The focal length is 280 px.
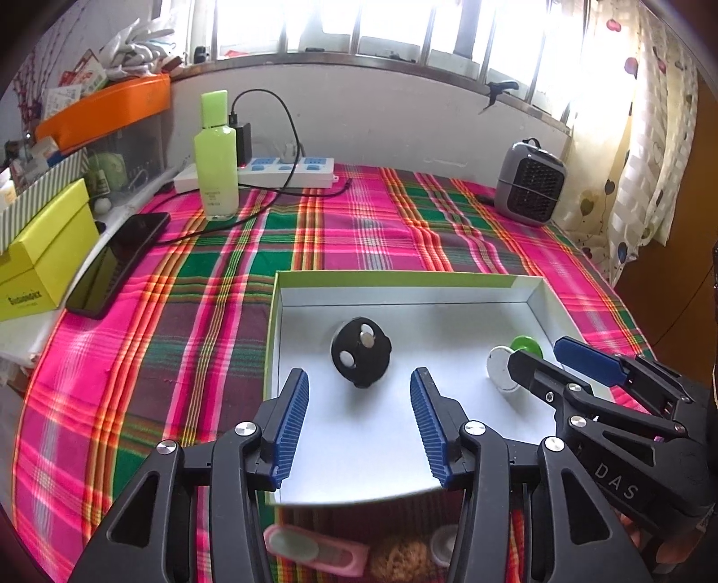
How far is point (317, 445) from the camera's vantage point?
0.140 metres

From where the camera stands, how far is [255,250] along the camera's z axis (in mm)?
253

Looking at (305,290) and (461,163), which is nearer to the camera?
(305,290)

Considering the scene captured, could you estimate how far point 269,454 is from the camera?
69mm

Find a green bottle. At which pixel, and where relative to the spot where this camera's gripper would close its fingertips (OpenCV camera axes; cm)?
(216,175), offset (-15.5, -17.6, 11.9)

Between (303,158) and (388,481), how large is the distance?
1.408ft

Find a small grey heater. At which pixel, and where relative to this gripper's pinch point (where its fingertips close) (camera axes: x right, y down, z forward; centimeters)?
[530, 182], offset (26.8, -22.6, 21.0)

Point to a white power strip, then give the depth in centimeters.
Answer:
(284, 171), 34.8 centimeters

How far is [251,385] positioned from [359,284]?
103 millimetres

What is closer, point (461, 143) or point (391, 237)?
point (391, 237)

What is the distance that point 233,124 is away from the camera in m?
0.315

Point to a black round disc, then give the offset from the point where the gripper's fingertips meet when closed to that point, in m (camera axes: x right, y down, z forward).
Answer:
(361, 352), offset (0.002, -0.006, 0.034)

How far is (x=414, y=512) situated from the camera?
11.9 cm

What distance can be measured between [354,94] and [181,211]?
0.382m

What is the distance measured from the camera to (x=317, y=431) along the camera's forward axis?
5.77 inches

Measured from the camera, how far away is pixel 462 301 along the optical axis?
0.751ft

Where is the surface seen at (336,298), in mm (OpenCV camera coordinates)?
(-16, -5, 207)

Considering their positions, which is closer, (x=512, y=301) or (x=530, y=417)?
(x=530, y=417)

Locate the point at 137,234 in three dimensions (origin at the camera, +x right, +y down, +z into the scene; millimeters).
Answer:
(-252, -81, 234)

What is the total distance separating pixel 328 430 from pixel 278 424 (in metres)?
0.076

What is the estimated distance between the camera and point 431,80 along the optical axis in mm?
401
